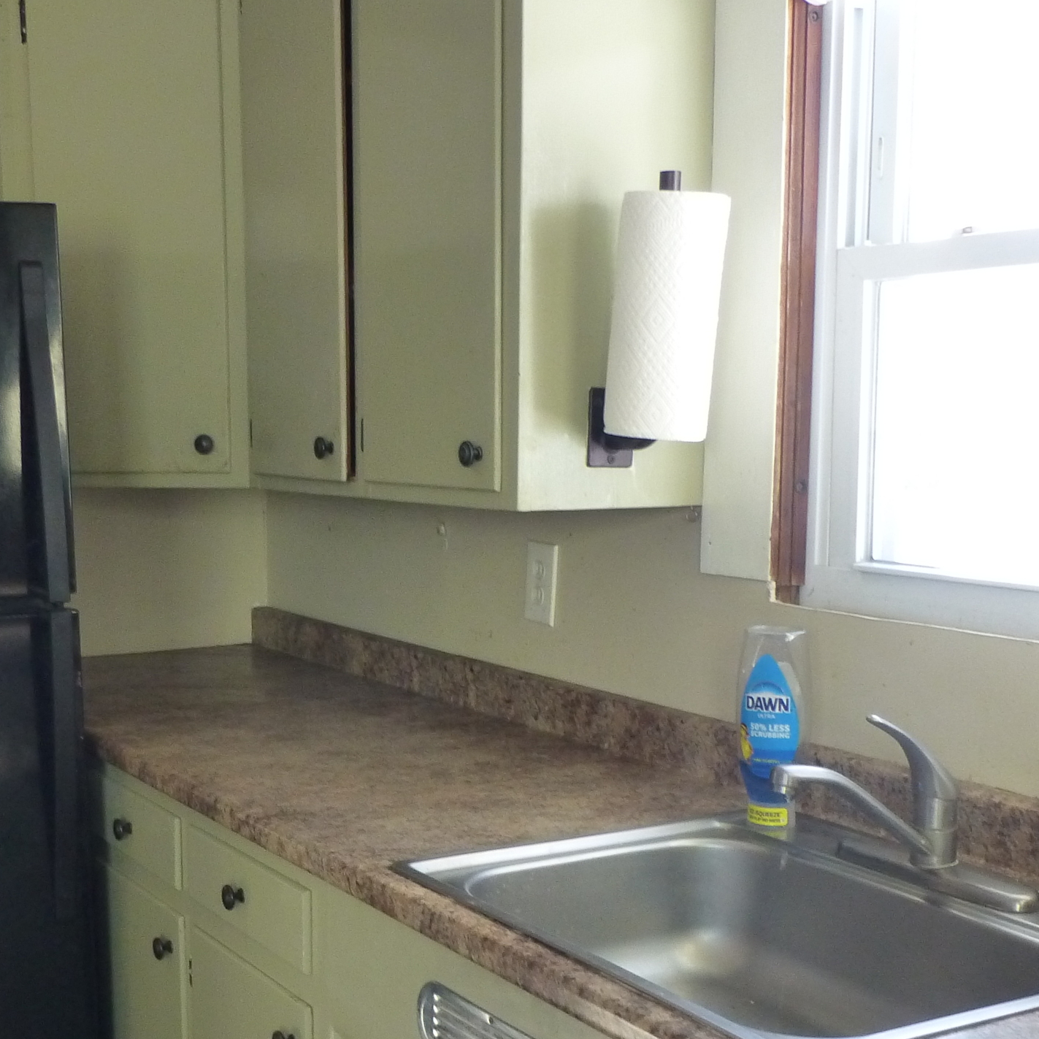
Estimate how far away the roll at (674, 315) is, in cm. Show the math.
Opposite edges: (677, 188), (650, 439)
Real size ≈ 31.1 cm
Size in the image = √((677 − 650)² + (439 − 188)²) = 252 px
Focal length ≈ 1560 px
Distance from the camera = focal length × real size ÷ size in the image = 1560 × 31.1 ÷ 252 = 192.5 cm
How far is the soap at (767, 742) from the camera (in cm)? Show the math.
Opposite edges: (775, 627), (766, 827)
Real size ≈ 23.9 cm
Size in the image = √((775 − 766)² + (827 − 627)²) = 200 px
Distance from the camera = focal length × real size ÷ size in the image = 1560 × 23.9 ÷ 200 = 186.4 cm
